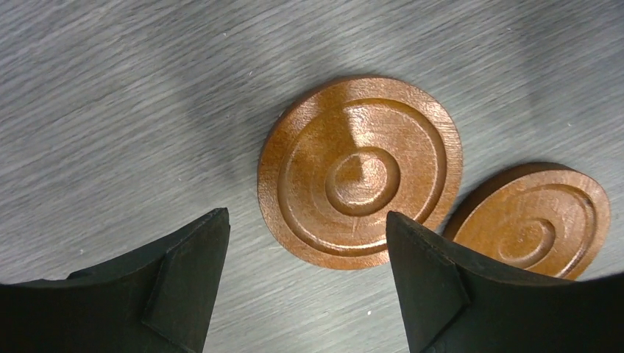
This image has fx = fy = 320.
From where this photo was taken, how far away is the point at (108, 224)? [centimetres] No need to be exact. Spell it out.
Seventeen centimetres
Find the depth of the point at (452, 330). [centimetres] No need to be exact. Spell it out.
Eight centimetres
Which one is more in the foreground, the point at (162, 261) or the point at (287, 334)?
The point at (162, 261)
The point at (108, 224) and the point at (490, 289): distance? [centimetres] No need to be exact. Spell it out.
Eighteen centimetres
